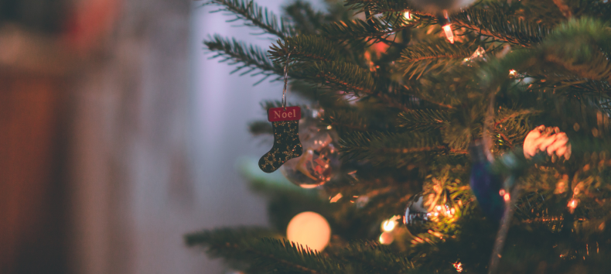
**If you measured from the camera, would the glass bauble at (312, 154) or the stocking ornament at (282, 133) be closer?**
the stocking ornament

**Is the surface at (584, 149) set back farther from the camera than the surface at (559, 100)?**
no

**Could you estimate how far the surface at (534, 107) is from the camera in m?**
0.379 m

